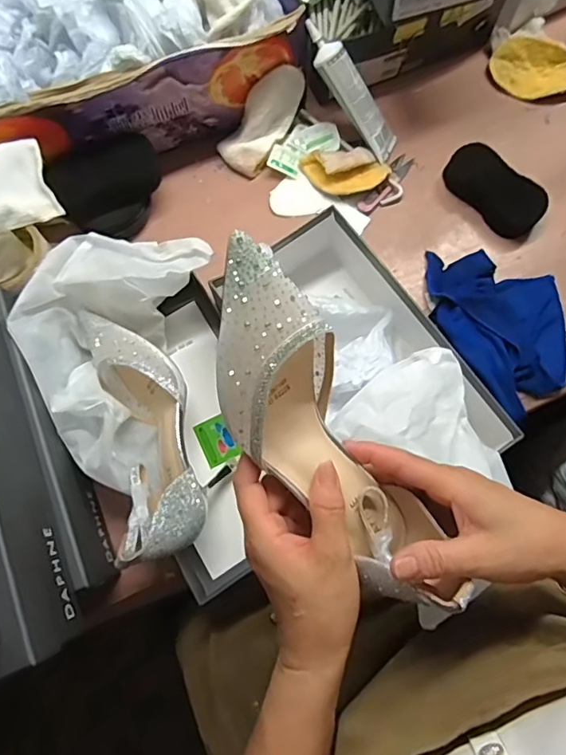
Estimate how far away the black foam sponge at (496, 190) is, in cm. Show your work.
Opposite edges: (450, 158), (537, 224)
Real span across the view ~ 13.2 cm
Apparent span = sqrt((537 - 450)**2 + (224 - 158)**2) = 109 px
Focal length ~ 530 px
Distance from the camera = focal length * real span / apparent span = 530 * 13.2 / 109 = 64.2 cm
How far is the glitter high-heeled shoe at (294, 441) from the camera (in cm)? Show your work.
Opposite edges: (237, 230), (450, 611)
Real span across the view ~ 26.9 cm
Apparent span = sqrt((450 - 237)**2 + (611 - 230)**2) = 436 px
Distance from the camera = focal length * real span / apparent span = 530 * 26.9 / 436 = 32.7 cm
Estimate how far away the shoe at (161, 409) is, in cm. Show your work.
Opposite edges: (84, 310), (124, 566)
Real span across the view ~ 25.5 cm
Apparent span = sqrt((124 - 84)**2 + (566 - 310)**2) = 259 px
Distance from the camera = focal length * real span / apparent span = 530 * 25.5 / 259 = 52.2 cm
